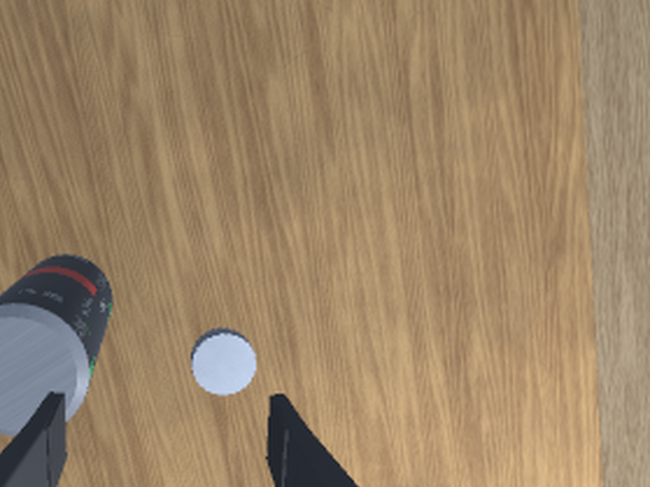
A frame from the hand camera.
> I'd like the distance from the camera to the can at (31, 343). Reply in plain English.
Its depth is about 19.0 cm.
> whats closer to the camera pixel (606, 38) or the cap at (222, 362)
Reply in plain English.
The nearer one is the cap at (222, 362).
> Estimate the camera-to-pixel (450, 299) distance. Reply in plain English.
That's 38.4 cm.
